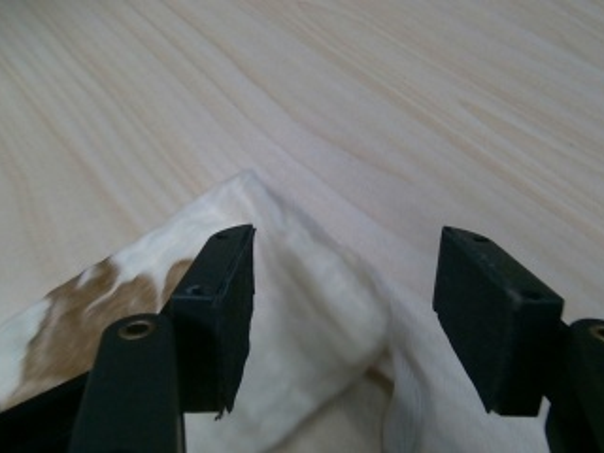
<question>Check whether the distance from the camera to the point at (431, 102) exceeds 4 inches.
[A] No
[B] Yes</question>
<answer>[B]</answer>
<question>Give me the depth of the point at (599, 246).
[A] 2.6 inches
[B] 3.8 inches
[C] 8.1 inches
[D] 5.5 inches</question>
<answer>[D]</answer>
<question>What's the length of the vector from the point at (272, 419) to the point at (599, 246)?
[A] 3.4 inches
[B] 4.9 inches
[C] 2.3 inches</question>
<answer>[B]</answer>
